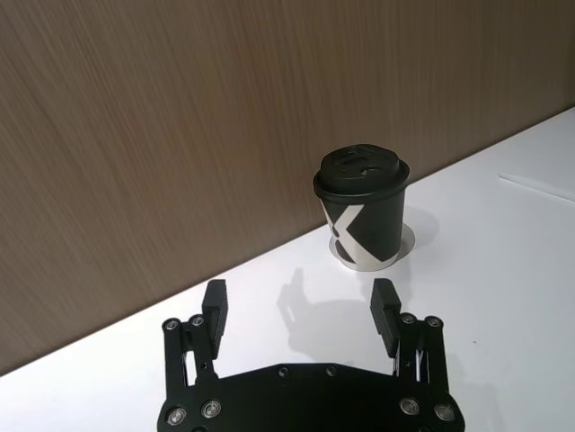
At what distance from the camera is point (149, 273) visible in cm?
36.8

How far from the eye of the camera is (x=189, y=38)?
11.94 inches

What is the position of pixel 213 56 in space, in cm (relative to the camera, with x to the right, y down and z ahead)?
(-6.6, -14.6, 31.8)

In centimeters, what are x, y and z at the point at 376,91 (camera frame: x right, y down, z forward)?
(10.6, -14.8, 41.4)

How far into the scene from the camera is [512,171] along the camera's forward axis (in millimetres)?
465

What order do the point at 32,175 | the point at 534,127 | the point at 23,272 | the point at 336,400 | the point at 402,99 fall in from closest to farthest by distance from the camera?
1. the point at 336,400
2. the point at 32,175
3. the point at 23,272
4. the point at 402,99
5. the point at 534,127

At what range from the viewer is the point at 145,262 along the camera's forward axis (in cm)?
36.1

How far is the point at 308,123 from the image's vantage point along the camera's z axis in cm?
38.9

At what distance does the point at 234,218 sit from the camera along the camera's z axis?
0.390 m

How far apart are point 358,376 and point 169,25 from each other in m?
0.301

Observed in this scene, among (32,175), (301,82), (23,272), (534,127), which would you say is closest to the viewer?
(32,175)

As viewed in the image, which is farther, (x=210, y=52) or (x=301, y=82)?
(x=301, y=82)

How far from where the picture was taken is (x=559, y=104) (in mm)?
594

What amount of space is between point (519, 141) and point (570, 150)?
6.8cm

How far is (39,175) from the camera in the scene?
290mm

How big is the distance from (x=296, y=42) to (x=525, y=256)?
0.982 ft

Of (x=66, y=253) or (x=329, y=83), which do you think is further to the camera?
(x=329, y=83)

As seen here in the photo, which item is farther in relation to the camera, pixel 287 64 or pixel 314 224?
pixel 314 224

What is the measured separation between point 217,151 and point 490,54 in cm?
39.8

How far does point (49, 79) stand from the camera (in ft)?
0.883

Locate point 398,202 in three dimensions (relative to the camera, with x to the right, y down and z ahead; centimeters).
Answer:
(9.8, -1.3, 31.0)

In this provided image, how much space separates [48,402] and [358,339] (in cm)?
26.9

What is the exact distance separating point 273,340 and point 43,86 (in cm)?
27.3
